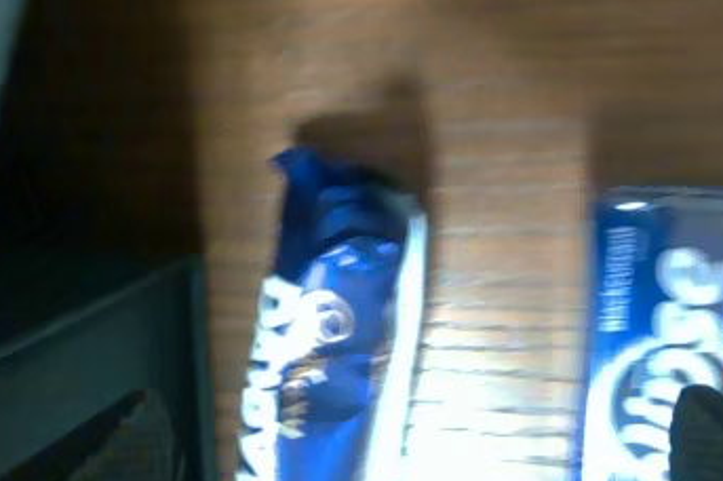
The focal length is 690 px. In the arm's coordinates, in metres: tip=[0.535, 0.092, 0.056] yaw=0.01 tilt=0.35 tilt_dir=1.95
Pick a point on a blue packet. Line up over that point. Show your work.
Blue packet: at (340, 306)
Going straight down, the gripper lands at: (447, 312)
Offset right in the picture ≈ -0.020 m
Offset up in the picture ≈ 0.007 m
Picture right, in the arm's axes = (cos(yaw), sin(yaw)) = (cos(0.01), sin(0.01)) = (1.000, 0.010)
Picture up, in the arm's axes = (-sin(yaw), cos(yaw)) = (-0.010, 1.000)
Move = offset right × picture right + offset up × picture up = -0.020 × (1.000, 0.010) + 0.007 × (-0.010, 1.000) = (-0.020, 0.007) m
Target = tip + move = (0.535, 0.092) + (-0.020, 0.007) = (0.515, 0.099) m
Length of the move = √((-0.020)² + 0.007²) = 0.021 m
Lined up before moving (within 0.02 m)? 0.021 ≥ 0.02, so no
